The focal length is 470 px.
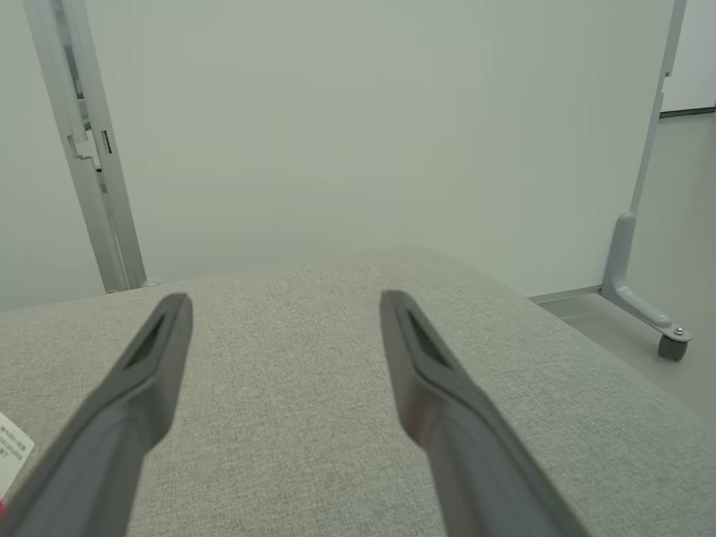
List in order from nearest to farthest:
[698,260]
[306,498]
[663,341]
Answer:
[306,498], [663,341], [698,260]

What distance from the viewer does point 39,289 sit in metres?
0.71

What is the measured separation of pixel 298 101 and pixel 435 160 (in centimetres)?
27.4

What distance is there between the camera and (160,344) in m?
0.08

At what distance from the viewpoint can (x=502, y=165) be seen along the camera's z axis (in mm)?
924

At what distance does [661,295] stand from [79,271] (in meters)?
1.33

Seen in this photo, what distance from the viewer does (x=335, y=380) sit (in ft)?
1.12

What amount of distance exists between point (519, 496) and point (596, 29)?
994 millimetres

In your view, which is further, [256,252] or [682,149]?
[682,149]

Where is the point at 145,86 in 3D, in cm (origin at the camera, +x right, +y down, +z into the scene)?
(-32.0, -27.7, 65.9)

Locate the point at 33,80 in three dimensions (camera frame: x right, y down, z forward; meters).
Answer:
(-0.463, -0.274, 0.592)

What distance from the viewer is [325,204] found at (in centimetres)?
83.8

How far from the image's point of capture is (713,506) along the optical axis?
0.916ft

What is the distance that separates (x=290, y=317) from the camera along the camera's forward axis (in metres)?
0.42

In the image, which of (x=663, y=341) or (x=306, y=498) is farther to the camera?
(x=663, y=341)

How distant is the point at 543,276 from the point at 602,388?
0.74m

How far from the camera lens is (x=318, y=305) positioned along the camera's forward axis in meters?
0.44

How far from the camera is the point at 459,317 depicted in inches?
17.26

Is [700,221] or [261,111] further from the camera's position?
[700,221]

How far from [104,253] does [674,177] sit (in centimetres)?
225.4

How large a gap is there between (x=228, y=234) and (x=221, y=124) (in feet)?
0.62

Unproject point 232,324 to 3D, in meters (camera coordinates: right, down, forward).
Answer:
(-0.113, 0.051, 0.408)

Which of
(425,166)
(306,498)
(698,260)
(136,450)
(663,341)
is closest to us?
(136,450)
